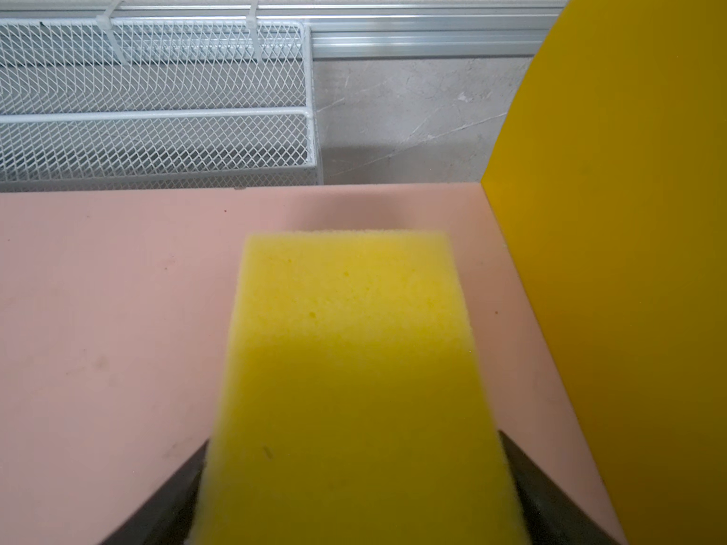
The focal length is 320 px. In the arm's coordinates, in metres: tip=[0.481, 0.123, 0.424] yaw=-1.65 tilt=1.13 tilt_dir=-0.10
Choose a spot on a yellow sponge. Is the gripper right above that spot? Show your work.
Yellow sponge: pixel (322, 341)
Going straight down, the gripper lands at: (356, 447)
Gap right in the image ≈ -0.011 m
Gap up in the image ≈ 0.019 m
Image right, in the arm's axes = (cos(yaw), sin(yaw)) = (cos(-1.65), sin(-1.65)) = (-0.079, -0.997)
Image up, in the arm's axes = (-sin(yaw), cos(yaw)) = (0.997, -0.079)
Move = gap right × image right + gap up × image up = -0.011 × (-0.079, -0.997) + 0.019 × (0.997, -0.079) = (0.020, 0.009) m
Target = tip + move = (0.481, 0.123) + (0.020, 0.009) = (0.501, 0.132) m
Distance to move = √(0.020² + 0.009²) = 0.022 m
Lined up (within 0.02 m)? 0.022 ≥ 0.02, so no
